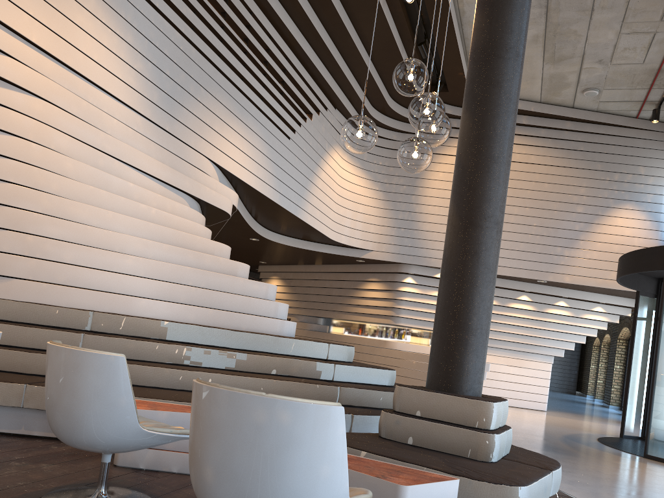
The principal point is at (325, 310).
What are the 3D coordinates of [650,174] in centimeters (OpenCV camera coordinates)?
(646, -270, 1135)

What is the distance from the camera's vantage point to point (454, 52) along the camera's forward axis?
31.2ft

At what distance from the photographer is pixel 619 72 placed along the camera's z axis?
979 cm

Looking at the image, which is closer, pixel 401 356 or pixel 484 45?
pixel 484 45

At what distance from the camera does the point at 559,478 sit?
3.60 meters

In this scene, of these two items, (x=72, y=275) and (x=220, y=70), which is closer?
(x=72, y=275)

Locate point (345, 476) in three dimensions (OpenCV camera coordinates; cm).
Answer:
(7, 54, 185)

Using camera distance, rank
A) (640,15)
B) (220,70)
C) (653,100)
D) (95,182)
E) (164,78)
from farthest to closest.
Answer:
(653,100)
(640,15)
(220,70)
(164,78)
(95,182)

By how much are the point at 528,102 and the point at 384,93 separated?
2.93 meters

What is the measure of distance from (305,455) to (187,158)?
5.38 metres

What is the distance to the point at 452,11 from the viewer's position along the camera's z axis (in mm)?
8503

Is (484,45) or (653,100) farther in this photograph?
(653,100)

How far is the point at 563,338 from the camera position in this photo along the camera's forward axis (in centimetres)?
1273

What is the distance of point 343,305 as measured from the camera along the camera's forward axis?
44.4 feet

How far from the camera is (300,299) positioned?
14.7 metres

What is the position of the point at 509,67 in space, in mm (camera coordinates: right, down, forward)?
(1236, -1632, 3827)

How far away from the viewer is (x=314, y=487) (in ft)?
5.84

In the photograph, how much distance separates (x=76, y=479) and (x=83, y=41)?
3.70m

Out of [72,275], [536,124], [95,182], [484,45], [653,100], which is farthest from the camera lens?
[536,124]

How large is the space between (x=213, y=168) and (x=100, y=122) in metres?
1.97

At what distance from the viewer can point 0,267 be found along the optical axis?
440cm

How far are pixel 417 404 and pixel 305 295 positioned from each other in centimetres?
1096

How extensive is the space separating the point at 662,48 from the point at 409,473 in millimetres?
9219
